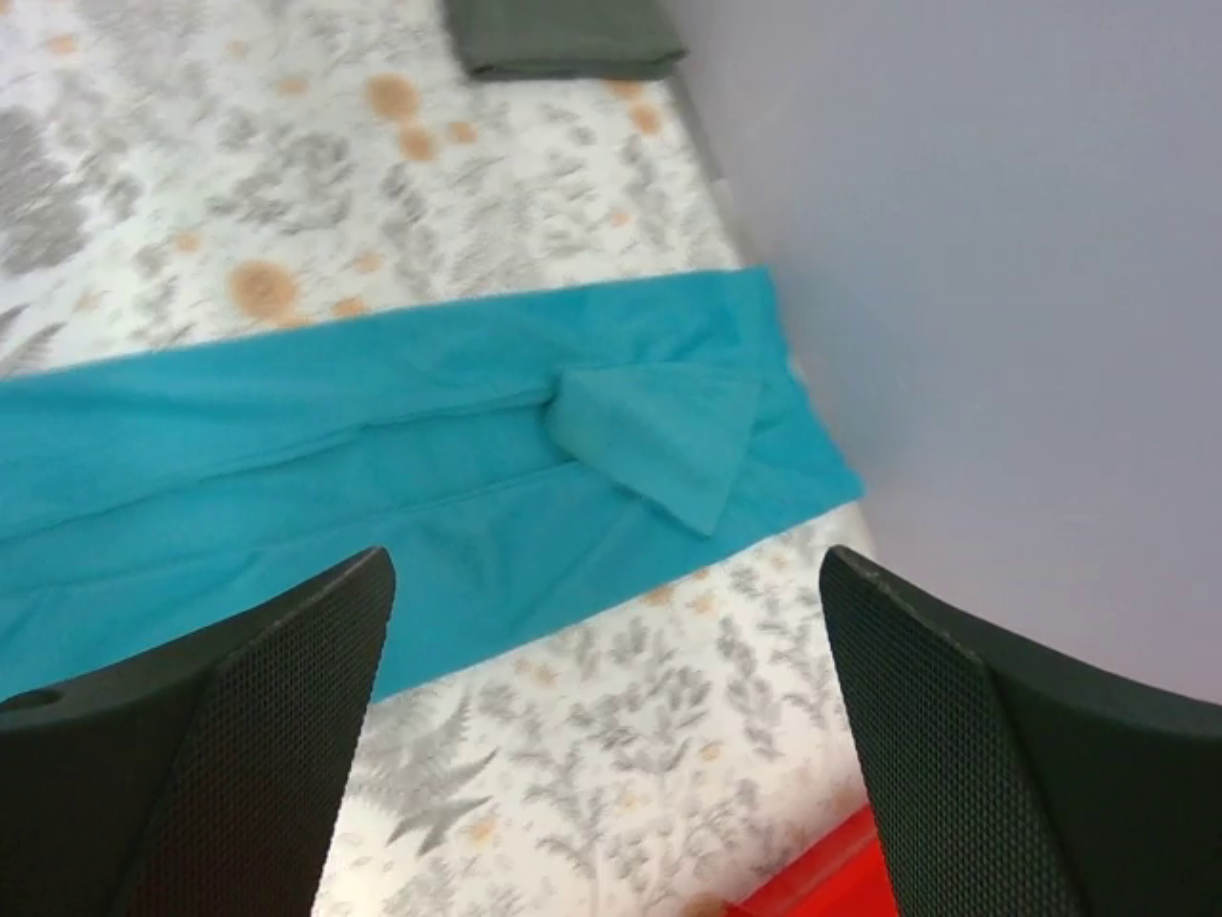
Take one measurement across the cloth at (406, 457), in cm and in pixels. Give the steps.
Actual span ≈ 23.2 cm
Edges: (382, 316), (444, 674)
Apparent span = √((444 - 382)² + (674 - 316)²) = 363 px
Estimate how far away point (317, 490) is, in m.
0.447
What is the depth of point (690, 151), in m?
0.641
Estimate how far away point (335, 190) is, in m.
0.506
